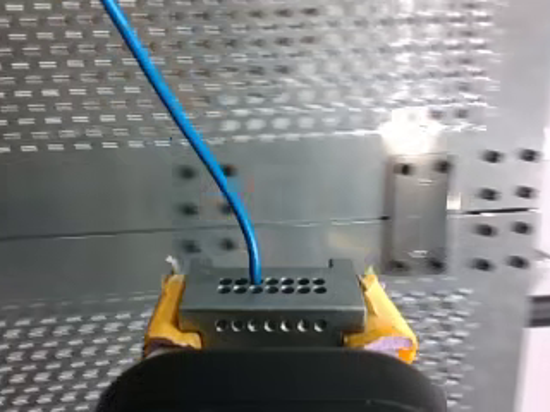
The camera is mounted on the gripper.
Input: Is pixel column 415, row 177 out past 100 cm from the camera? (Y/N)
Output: N
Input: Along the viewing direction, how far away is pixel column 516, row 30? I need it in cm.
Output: ~39.9 cm
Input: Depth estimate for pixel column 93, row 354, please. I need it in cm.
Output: ~42.6 cm
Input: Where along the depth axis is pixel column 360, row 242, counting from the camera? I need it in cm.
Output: ~42.3 cm
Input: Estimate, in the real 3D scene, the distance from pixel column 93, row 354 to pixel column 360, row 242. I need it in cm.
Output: ~23.9 cm
